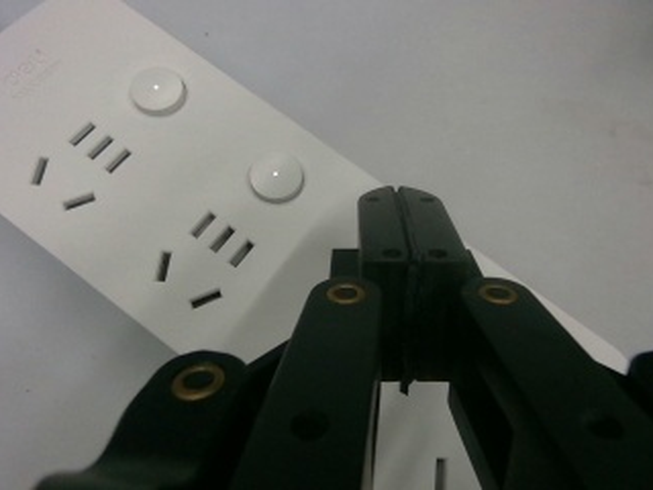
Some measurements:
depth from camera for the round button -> 12.1 cm
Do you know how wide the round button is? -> 1.4 cm
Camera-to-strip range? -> 11.6 cm
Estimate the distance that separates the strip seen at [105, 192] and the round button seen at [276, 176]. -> 4.5 cm
